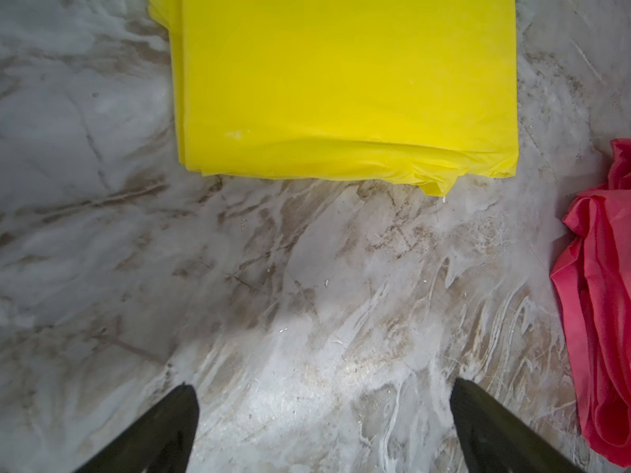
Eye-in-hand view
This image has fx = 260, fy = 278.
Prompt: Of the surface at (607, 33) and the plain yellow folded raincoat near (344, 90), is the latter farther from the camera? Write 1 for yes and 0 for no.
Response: 0

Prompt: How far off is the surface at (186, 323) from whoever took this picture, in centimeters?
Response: 13.5 cm

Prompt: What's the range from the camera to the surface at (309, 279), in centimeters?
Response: 15.7 cm

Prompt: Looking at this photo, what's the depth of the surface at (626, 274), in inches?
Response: 8.0 in

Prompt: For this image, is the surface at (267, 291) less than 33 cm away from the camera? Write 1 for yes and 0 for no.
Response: 1

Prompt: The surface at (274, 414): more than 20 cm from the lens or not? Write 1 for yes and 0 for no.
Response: 0

